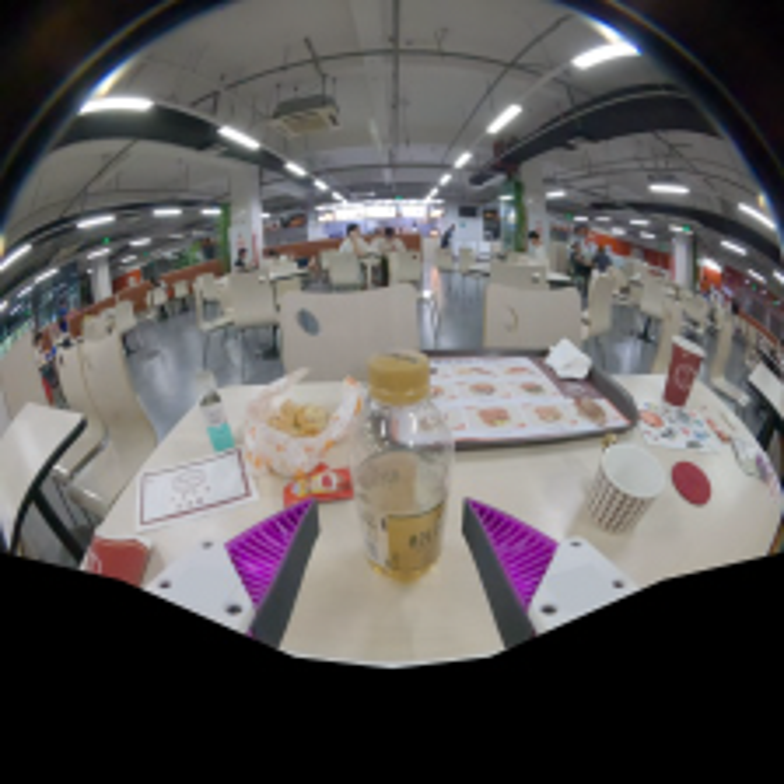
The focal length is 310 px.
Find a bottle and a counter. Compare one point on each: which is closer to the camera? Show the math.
Bottle: at (404, 491), depth ≈ 15.2 cm
Counter: at (561, 474), depth ≈ 30.8 cm
Depths: 15.2 < 30.8
Closer: bottle
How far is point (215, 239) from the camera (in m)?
5.578
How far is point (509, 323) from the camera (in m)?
0.733
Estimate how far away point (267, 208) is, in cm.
600.1
